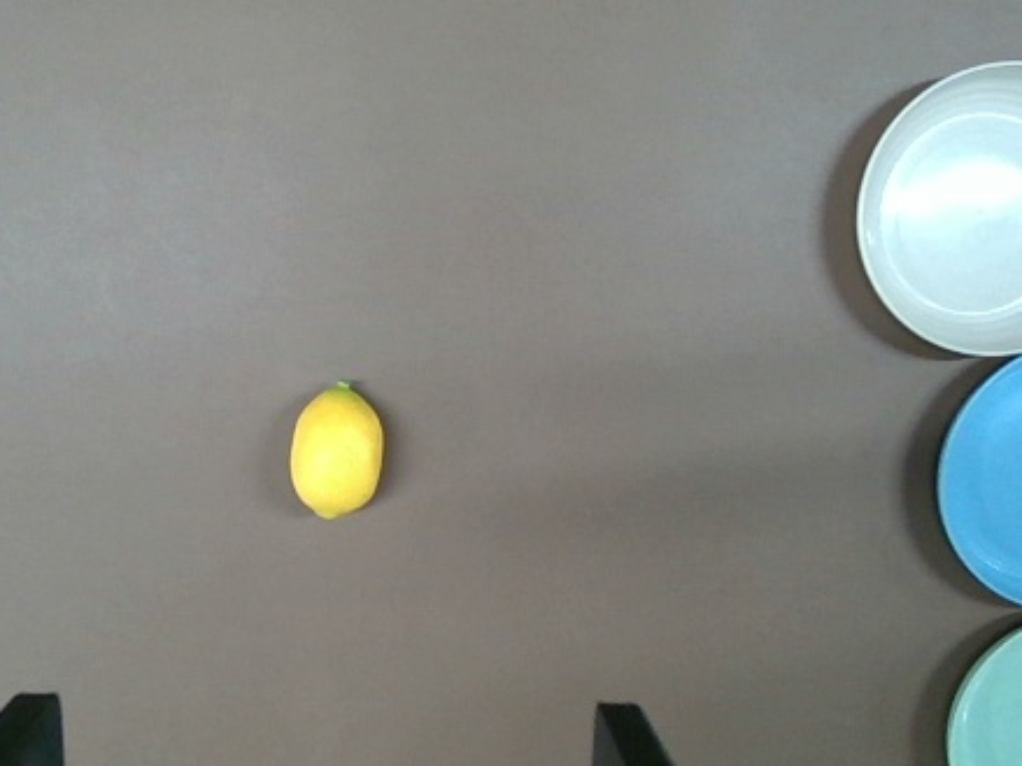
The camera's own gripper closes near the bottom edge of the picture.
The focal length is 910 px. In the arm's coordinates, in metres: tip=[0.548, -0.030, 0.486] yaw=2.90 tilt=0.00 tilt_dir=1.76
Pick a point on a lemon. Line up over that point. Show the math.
Lemon: pixel (341, 436)
Spot straight below the gripper: (372, 440)
Error right in the picture ≈ -0.021 m
Error up in the picture ≈ 0.004 m
Picture right, in the arm's axes = (cos(yaw), sin(yaw)) = (cos(2.90), sin(2.90)) = (-0.971, 0.239)
Picture up, in the arm's axes = (-sin(yaw), cos(yaw)) = (-0.239, -0.971)
Move = error right × picture right + error up × picture up = -0.021 × (-0.971, 0.239) + 0.004 × (-0.239, -0.971) = (0.019, -0.009) m
Goal = tip + move = (0.548, -0.030) + (0.019, -0.009) = (0.567, -0.039) m
Length of the move = √(0.019² + (-0.009)²) = 0.021 m
Already lined up (within 0.02 m)? 0.021 ≥ 0.02, so no
